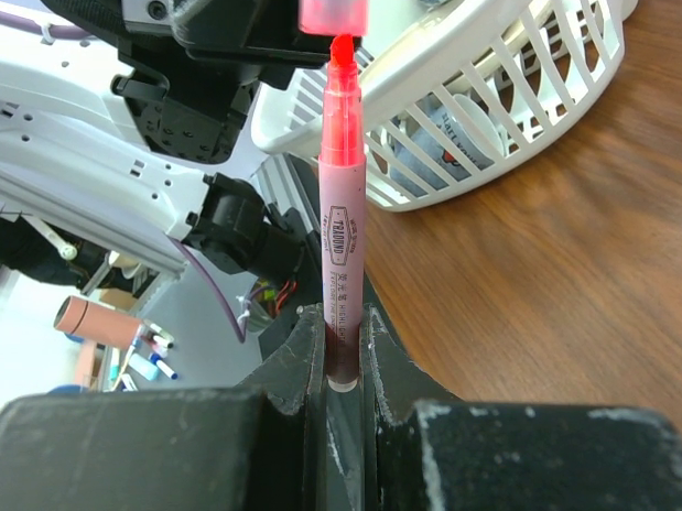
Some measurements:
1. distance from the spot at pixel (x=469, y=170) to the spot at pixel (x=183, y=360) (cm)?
50.3cm
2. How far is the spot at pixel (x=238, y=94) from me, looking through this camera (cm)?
27.6cm
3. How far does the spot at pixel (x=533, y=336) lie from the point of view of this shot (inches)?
11.8in
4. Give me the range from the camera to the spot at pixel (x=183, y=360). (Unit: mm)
647mm
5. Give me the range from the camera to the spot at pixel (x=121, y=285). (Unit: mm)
1272mm
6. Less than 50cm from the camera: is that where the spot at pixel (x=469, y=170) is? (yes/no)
yes
